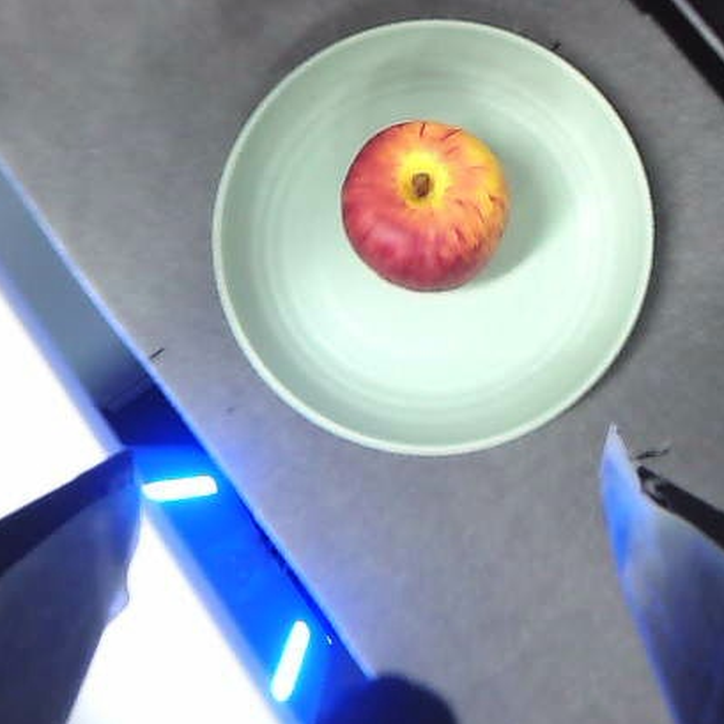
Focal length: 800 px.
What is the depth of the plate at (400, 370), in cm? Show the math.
Real span ~ 19.9 cm
Edge pixels: (213, 238), (652, 238)
Span in the image = 652 - 213 = 439 px
Distance from the camera = focal length * real span / span in the image = 800 * 19.9 / 439 = 36.3 cm
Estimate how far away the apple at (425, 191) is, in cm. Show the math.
Real span ~ 6.8 cm
Edge pixels: (425, 121), (425, 289)
Span in the image = 289 - 121 = 168 px
Distance from the camera = focal length * real span / span in the image = 800 * 6.8 / 168 = 32.4 cm
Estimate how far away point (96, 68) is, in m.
0.410
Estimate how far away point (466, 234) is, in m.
0.316
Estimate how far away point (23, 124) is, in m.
0.412
